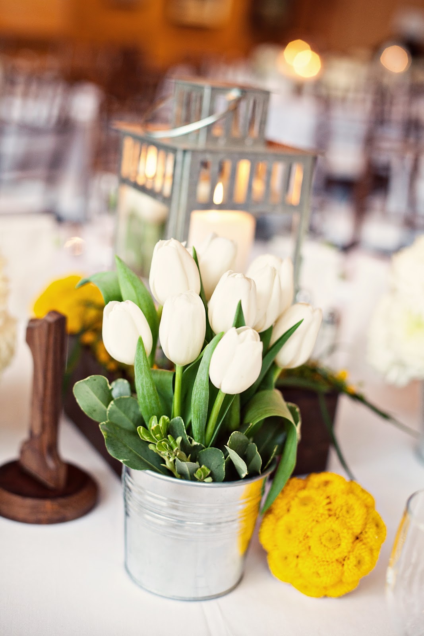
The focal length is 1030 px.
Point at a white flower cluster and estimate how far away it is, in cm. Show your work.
Pixel: (221, 312)
Opposite edges: (107, 307), (320, 318)
Span in the image = √((320 − 107)² + (318 − 307)²) = 213 px
True span ≈ 17.1 cm
Distance = focal length × true span / span in the image = 1030 × 17.1 / 213 = 82.7 cm
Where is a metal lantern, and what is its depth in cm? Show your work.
Pixel: (216, 159)
Opposite edges: (115, 127), (309, 184)
Span in the image = √((309 − 115)² + (184 − 127)²) = 202 px
True span ≈ 21.9 cm
Distance = focal length × true span / span in the image = 1030 × 21.9 / 202 = 111.7 cm
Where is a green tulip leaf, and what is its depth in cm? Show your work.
Pixel: (287, 426)
Opposite edges: (268, 390), (279, 493)
Span in the image = √((279 − 268)² + (493 − 390)²) = 104 px
True span ≈ 8.7 cm
Distance = focal length × true span / span in the image = 1030 × 8.7 / 104 = 86.2 cm
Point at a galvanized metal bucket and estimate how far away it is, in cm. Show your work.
Pixel: (188, 532)
Opposite edges: (126, 537), (253, 528)
Span in the image = √((253 − 126)² + (537 − 528)²) = 127 px
True span ≈ 10.6 cm
Distance = focal length × true span / span in the image = 1030 × 10.6 / 127 = 86.0 cm
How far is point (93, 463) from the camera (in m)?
1.07
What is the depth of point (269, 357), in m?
0.88
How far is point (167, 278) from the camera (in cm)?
82.6
